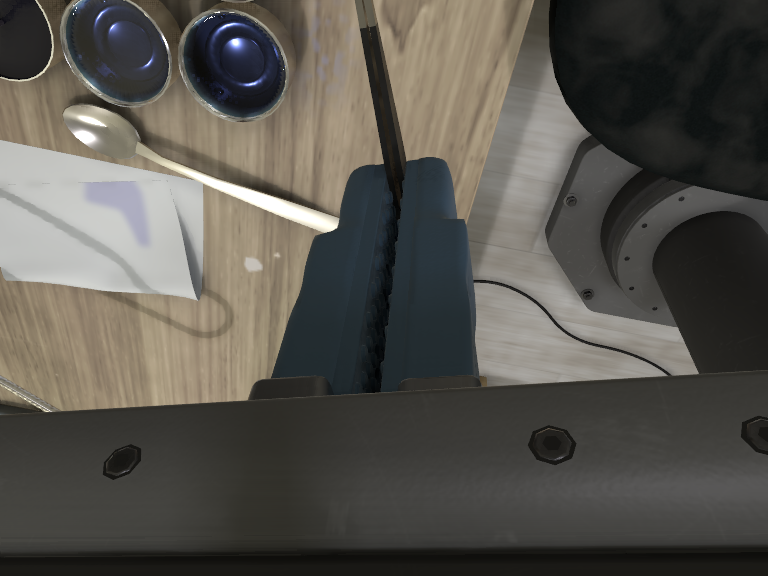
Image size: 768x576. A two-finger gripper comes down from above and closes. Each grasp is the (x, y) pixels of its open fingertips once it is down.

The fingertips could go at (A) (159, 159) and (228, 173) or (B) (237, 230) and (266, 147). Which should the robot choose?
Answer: B

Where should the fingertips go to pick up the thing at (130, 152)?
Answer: [[184, 192], [203, 137]]

